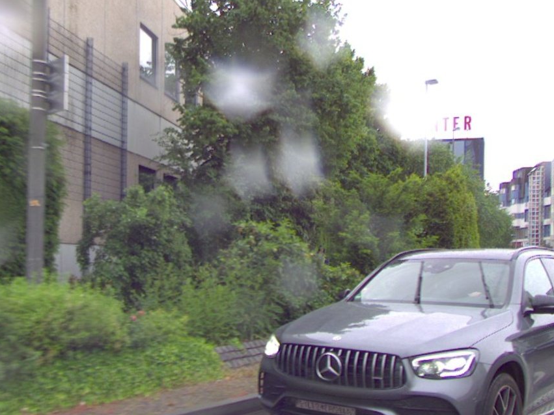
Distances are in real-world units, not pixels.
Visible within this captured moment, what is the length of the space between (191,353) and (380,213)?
7.51 m

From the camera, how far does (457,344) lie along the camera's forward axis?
15.3 ft

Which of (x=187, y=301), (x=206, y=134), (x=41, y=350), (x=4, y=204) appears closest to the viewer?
(x=41, y=350)

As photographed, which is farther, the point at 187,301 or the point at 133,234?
the point at 133,234

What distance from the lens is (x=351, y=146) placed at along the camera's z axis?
31289 mm

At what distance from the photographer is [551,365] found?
5.82 metres

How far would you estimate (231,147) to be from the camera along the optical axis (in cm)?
1869

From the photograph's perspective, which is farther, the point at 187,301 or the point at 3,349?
the point at 187,301

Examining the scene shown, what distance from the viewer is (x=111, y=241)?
14.0 meters

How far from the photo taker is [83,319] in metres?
6.33

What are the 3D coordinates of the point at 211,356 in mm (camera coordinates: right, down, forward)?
(-786, 1739, 7745)

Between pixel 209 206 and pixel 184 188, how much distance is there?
1.00 m

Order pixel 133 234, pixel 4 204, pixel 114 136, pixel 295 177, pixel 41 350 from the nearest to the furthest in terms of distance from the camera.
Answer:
pixel 41 350 < pixel 4 204 < pixel 133 234 < pixel 114 136 < pixel 295 177

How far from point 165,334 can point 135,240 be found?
8.26 meters

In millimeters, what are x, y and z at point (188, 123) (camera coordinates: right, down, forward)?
(-2316, -2118, 16884)

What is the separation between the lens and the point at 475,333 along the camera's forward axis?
4.76 m

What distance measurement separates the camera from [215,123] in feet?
56.5

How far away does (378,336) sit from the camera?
4.88m

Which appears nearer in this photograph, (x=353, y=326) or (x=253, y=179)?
(x=353, y=326)

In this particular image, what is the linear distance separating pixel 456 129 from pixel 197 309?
52392mm

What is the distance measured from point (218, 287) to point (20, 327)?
11.6 ft

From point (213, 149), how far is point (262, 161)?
2.05m

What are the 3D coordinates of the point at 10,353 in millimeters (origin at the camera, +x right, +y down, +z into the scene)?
(-2357, 1250, 5396)
